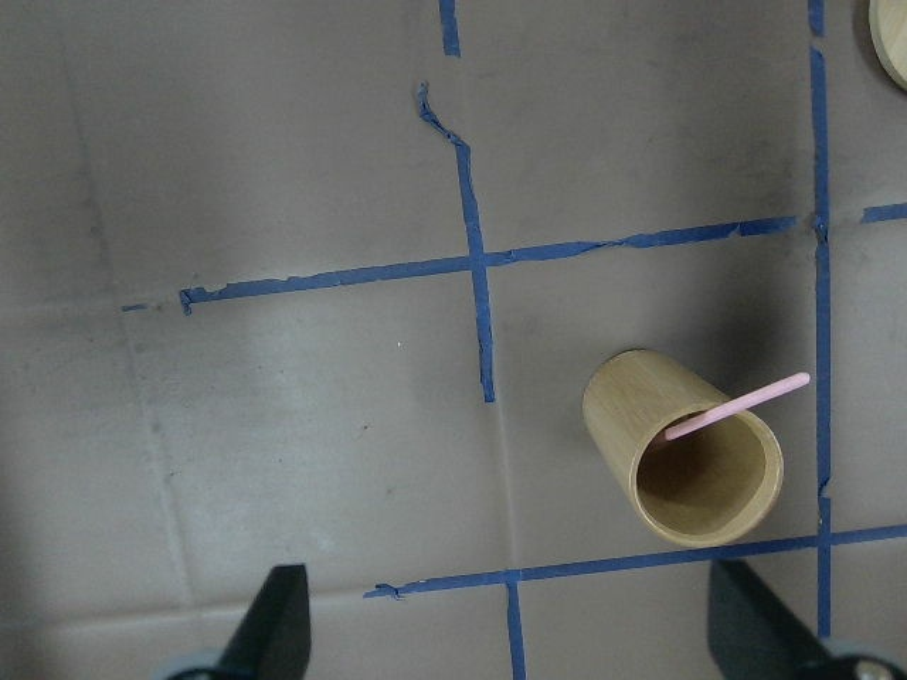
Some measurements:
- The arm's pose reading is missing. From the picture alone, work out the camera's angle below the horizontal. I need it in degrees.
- 78 degrees.
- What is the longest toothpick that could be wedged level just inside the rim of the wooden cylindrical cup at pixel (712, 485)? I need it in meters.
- 0.074 meters.
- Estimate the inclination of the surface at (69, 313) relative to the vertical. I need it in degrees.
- 90 degrees.
